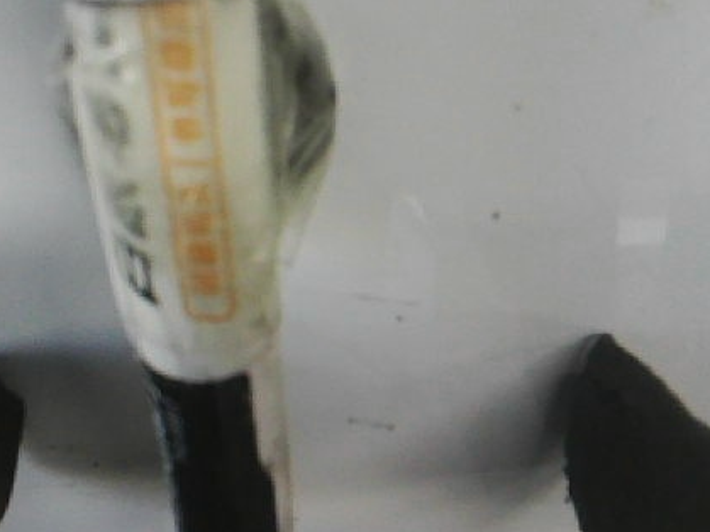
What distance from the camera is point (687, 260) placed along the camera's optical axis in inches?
4.29

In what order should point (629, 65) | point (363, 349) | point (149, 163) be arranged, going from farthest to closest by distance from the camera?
1. point (363, 349)
2. point (629, 65)
3. point (149, 163)

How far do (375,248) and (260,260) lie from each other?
0.088 ft

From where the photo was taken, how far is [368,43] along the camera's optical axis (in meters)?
0.09

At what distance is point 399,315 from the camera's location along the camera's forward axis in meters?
0.11

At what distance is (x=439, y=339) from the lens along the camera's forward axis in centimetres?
11.3

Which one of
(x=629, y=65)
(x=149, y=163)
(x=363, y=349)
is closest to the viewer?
(x=149, y=163)

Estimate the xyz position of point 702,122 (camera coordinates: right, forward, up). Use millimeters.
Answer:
(39, 98, 16)

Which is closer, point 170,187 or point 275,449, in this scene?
point 170,187

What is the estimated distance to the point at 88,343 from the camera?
110mm

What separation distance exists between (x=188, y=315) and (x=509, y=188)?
43 mm

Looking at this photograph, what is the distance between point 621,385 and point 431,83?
0.131 feet

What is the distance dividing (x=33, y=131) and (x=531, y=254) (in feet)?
0.21

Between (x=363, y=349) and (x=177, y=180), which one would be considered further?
(x=363, y=349)

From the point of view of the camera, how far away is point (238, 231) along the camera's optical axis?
3.06 inches

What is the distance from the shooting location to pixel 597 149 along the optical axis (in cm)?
9.9

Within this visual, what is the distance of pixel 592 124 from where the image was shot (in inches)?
3.82

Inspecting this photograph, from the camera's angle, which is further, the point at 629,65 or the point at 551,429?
the point at 551,429

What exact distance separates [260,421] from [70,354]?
34 mm

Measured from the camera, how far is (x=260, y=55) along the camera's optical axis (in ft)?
0.24

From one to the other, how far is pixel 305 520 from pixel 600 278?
57 mm

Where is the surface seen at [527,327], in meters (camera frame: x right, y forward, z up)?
(0.023, 0.113, -0.008)

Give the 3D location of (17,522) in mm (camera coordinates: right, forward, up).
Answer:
(-50, 122, -38)
